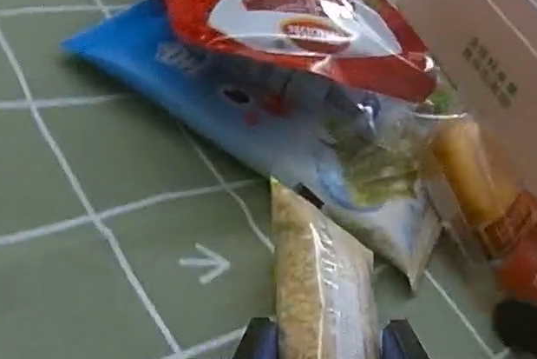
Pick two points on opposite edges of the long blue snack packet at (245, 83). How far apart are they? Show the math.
Physical size: about 14.0 cm
Endpoints: (132, 6), (436, 213)
Apparent size = sqrt((436 - 132)^2 + (213 - 6)^2) = 368 px
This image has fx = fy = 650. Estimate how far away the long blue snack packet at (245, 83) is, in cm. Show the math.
Distance from the camera = focal length * physical size / apparent size = 650 * 14.0 / 368 = 24.7 cm
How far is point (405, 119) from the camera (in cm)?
24.2
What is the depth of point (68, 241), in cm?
16.5
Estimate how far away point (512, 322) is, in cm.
21.5
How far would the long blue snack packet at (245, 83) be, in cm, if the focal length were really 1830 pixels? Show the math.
Distance from the camera = focal length * physical size / apparent size = 1830 * 14.0 / 368 = 69.6 cm
